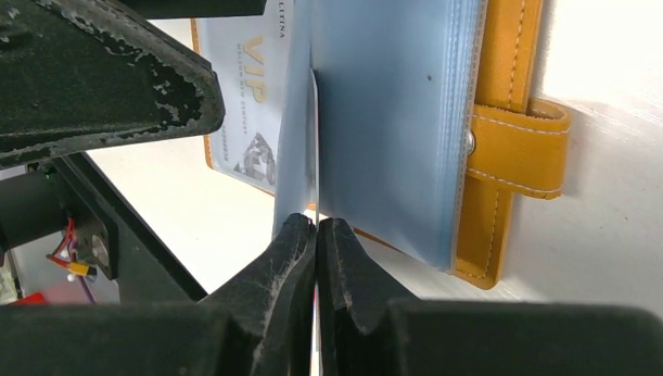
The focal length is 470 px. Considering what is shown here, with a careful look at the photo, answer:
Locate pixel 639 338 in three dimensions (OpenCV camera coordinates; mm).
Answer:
(22, 10, 33)

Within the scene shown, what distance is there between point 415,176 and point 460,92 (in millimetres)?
32

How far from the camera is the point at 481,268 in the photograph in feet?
0.500

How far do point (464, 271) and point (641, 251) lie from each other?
0.169ft

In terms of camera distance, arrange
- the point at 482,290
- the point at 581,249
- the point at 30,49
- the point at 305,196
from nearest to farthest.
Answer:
the point at 30,49 → the point at 581,249 → the point at 482,290 → the point at 305,196

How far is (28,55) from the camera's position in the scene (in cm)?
8.3

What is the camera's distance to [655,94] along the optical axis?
0.109 meters

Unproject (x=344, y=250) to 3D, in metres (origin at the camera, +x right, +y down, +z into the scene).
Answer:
(0.003, 0.015, 0.111)

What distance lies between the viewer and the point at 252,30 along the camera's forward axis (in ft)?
0.616

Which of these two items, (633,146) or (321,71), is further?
(321,71)

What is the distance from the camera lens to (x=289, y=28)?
173 millimetres

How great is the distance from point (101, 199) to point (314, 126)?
28.0 centimetres

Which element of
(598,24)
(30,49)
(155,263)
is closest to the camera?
(30,49)

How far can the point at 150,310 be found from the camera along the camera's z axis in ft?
0.112

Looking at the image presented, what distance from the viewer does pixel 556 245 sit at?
13.9 centimetres

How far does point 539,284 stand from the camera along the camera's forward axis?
0.146 metres

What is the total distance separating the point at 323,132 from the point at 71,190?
13.25 inches

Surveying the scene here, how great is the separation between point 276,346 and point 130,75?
5.6 cm

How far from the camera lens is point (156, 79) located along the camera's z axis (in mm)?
88

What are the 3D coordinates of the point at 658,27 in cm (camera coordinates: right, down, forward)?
(7.4, -3.6, 10.5)

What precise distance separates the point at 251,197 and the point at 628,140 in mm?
169

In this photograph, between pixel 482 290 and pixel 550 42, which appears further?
pixel 482 290
